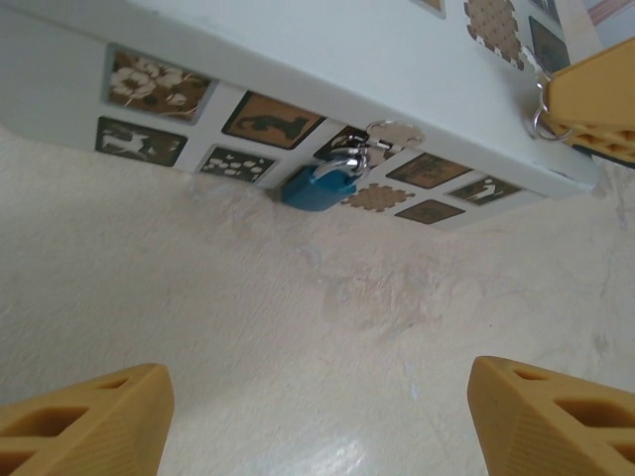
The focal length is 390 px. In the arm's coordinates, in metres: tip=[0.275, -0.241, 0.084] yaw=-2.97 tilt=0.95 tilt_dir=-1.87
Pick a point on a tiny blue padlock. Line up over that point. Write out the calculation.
Tiny blue padlock: at (317, 186)
Spot straight below the gripper: (223, 382)
Gap right in the image ≈ 0.021 m
Gap up in the image ≈ 0.075 m
Image right, in the arm's axes = (cos(yaw), sin(yaw)) = (cos(-2.97), sin(-2.97)) = (-0.985, -0.171)
Image up, in the arm's axes = (-sin(yaw), cos(yaw)) = (0.171, -0.985)
Move = gap right × image right + gap up × image up = 0.021 × (-0.985, -0.171) + 0.075 × (0.171, -0.985) = (-0.008, -0.077) m
Goal = tip + move = (0.275, -0.241) + (-0.008, -0.077) = (0.267, -0.318) m
Distance to move = √((-0.008)² + (-0.077)²) = 0.077 m
Lined up before moving (within 0.02 m)? 0.077 ≥ 0.02, so no
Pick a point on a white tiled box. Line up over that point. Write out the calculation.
White tiled box: at (298, 70)
Spot straight below the gripper: (223, 382)
Gap right in the image ≈ -0.016 m (as if seen from straight overhead; perspective puts the point's pixel right of the landing spot)
Gap up in the image ≈ 0.075 m
Image right, in the arm's axes = (cos(yaw), sin(yaw)) = (cos(-2.97), sin(-2.97)) = (-0.985, -0.171)
Image up, in the arm's axes = (-sin(yaw), cos(yaw)) = (0.171, -0.985)
Move = gap right × image right + gap up × image up = -0.016 × (-0.985, -0.171) + 0.075 × (0.171, -0.985) = (0.029, -0.071) m
Goal = tip + move = (0.275, -0.241) + (0.029, -0.071) = (0.304, -0.312) m
Distance to move = √(0.029² + (-0.071)²) = 0.077 m
Lined up before moving (within 0.02 m)? 0.077 ≥ 0.02, so no
